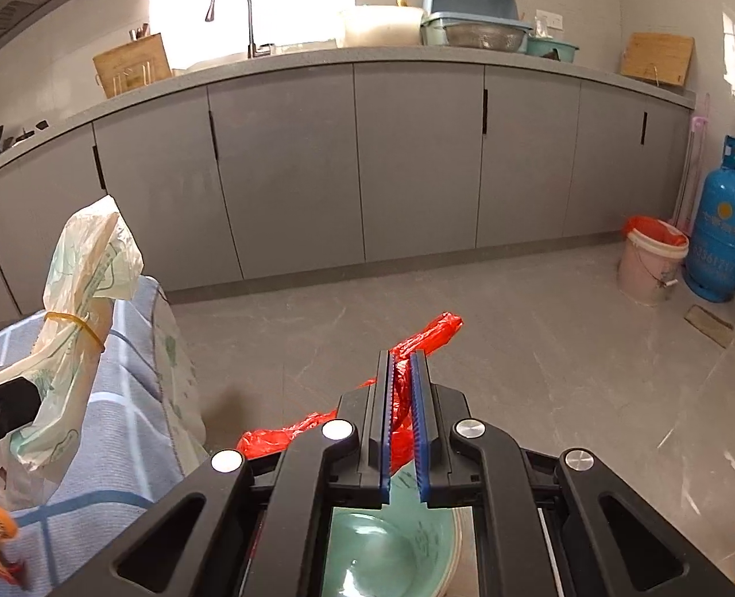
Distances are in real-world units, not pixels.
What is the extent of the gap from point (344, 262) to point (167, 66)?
3.723ft

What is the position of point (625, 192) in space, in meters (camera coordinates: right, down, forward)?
(1.119, -0.449, 1.199)

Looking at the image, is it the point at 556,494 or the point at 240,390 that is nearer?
the point at 556,494

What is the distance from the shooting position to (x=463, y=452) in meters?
0.076

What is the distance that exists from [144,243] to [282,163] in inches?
21.92

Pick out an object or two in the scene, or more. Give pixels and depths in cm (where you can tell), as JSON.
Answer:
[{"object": "blue gas cylinder", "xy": [729, 224]}, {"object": "crumpled red plastic bag", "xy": [430, 333]}, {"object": "lined bucket", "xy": [652, 259], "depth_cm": 89.9}, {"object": "green basin", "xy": [390, 563]}]

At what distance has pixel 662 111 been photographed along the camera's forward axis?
38.86 inches

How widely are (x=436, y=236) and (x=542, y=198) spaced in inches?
17.29

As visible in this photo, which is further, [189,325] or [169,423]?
[189,325]

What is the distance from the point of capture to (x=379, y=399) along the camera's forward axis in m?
0.094

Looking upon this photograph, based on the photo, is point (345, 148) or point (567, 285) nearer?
point (345, 148)

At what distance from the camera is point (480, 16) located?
2.972ft

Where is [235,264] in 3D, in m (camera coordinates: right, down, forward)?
(-0.447, -0.107, 1.136)

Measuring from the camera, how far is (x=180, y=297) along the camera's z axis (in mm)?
1186

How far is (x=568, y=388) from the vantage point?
0.789 m

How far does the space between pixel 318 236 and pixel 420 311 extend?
40.1cm

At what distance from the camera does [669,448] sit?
1.848ft

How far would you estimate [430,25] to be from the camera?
0.942 m
